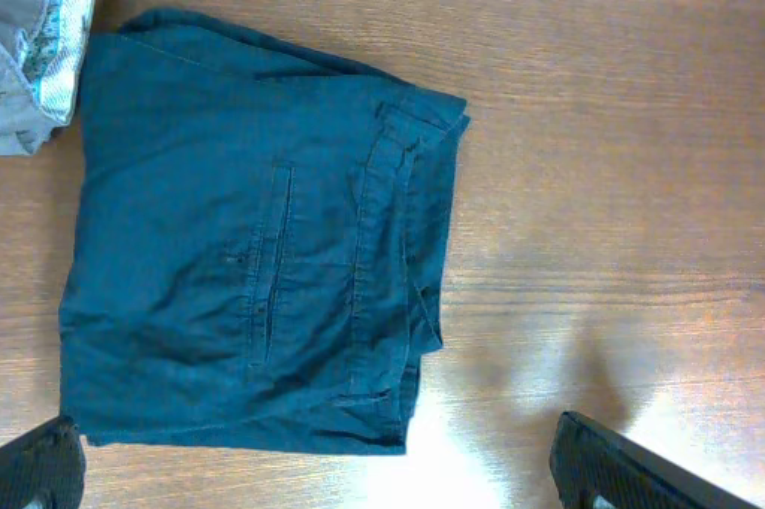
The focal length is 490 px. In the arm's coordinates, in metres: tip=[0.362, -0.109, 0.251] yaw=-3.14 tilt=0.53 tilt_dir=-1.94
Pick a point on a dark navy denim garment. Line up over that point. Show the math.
Dark navy denim garment: pixel (251, 303)
Where the gripper would land: (246, 332)
Error right in the image ≈ 0.003 m
Error up in the image ≈ 0.019 m
Image right, in the arm's axes = (cos(yaw), sin(yaw)) = (cos(-3.14), sin(-3.14)) = (-1.000, -0.002)
Image up, in the arm's axes = (-sin(yaw), cos(yaw)) = (0.002, -1.000)
Move = error right * image right + error up * image up = 0.003 * (-1.000, -0.002) + 0.019 * (0.002, -1.000) = (-0.003, -0.019) m
Goal = tip + move = (0.362, -0.109) + (-0.003, -0.019) = (0.359, -0.128) m
Distance to move = sqrt((-0.003)^2 + (-0.019)^2) = 0.019 m
Lined up to begin with (within 0.02 m)? 0.019 < 0.02, so yes
